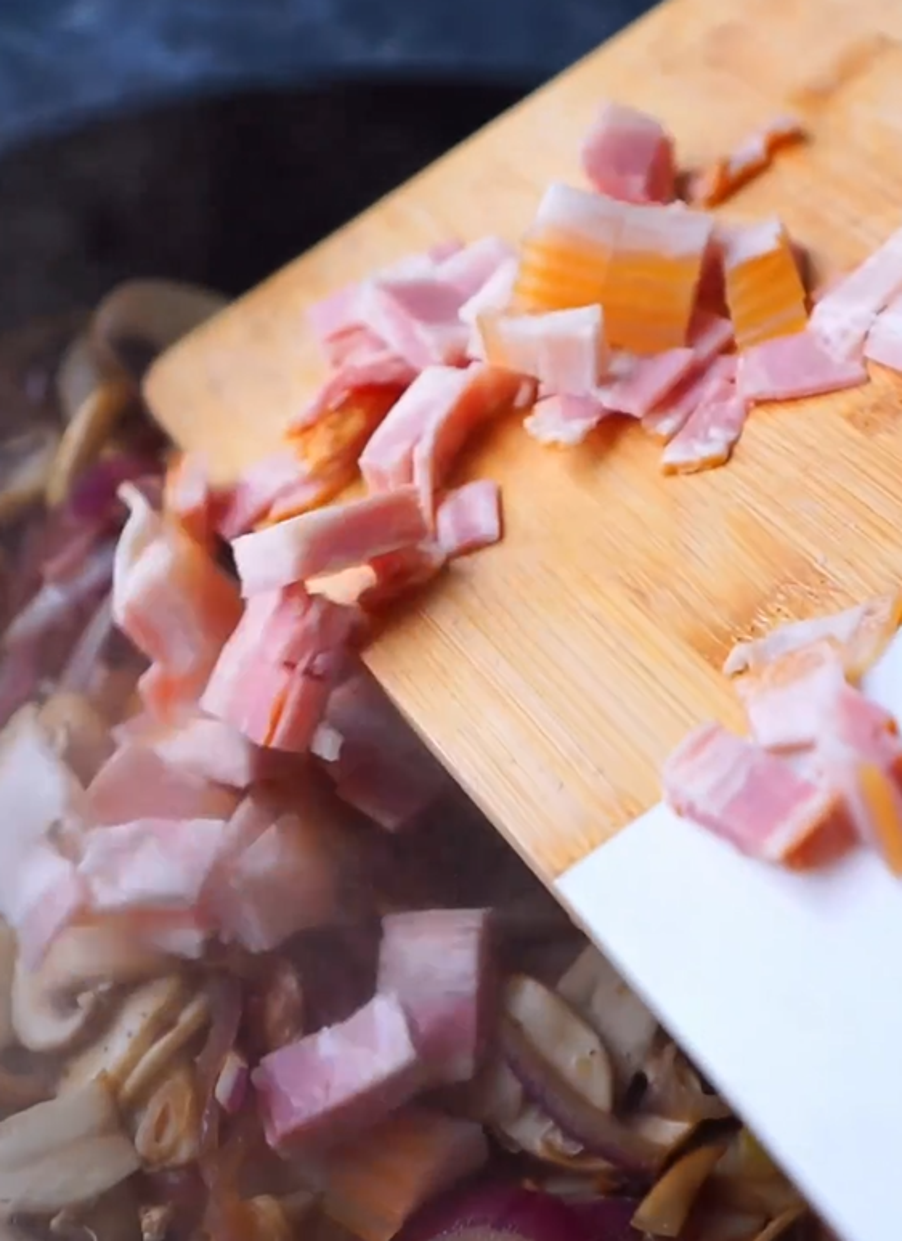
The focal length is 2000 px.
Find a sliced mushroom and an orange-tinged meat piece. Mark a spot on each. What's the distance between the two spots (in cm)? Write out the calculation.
Sliced mushroom: at (140, 1039), depth ≈ 28.5 cm
Orange-tinged meat piece: at (615, 265), depth ≈ 27.5 cm
Gap in the image plane ≈ 12.7 cm
Depth gap = 28.5 − 27.5 = 1.0 cm
Total distance = √(gap in the image plane² + depth gap²) = √(12.7² + 1.0²) = 12.7 cm
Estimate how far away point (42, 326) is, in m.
0.37
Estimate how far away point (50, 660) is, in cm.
33.2
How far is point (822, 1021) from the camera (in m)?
0.23
